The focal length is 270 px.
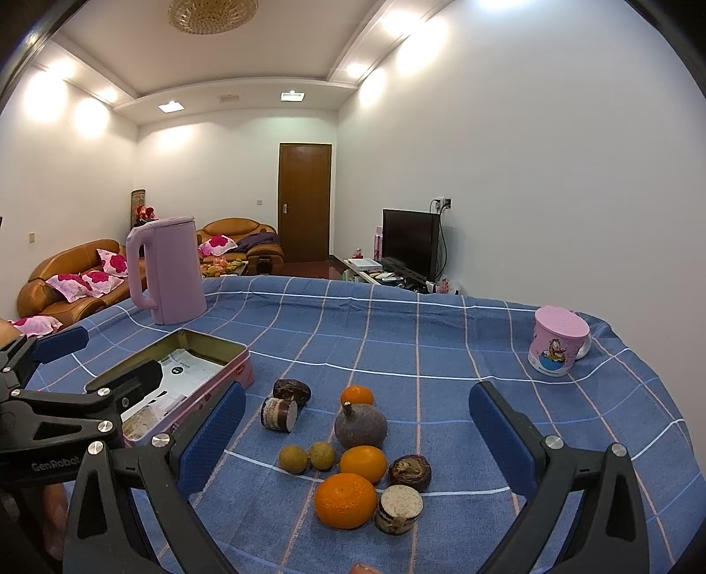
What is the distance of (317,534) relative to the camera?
0.148m

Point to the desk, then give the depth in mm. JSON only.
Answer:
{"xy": [441, 335], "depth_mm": 457}

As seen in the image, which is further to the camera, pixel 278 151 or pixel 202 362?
pixel 278 151

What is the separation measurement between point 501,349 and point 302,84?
13.110 feet

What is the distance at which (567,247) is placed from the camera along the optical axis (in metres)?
0.856

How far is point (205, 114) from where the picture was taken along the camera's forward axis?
3.127 metres

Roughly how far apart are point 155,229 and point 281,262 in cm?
302.2

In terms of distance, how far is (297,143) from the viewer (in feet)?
12.595

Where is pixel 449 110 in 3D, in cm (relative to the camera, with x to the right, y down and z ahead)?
(62.6, -129.4, 139.8)

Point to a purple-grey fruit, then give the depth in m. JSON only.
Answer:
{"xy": [361, 426], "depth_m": 0.220}

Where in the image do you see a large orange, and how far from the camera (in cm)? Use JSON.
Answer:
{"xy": [345, 500], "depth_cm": 14.6}

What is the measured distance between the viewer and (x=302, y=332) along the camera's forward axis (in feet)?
1.537

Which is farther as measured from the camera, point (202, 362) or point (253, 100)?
point (253, 100)

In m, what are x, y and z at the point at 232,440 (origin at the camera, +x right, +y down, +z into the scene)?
(-0.125, 0.138, 0.229)

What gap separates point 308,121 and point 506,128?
12.530 ft

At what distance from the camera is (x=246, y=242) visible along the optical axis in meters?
3.377

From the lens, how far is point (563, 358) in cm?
32.1

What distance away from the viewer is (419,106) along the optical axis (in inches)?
66.92

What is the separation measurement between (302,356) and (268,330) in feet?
0.380

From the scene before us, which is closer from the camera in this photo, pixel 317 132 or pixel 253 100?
pixel 253 100
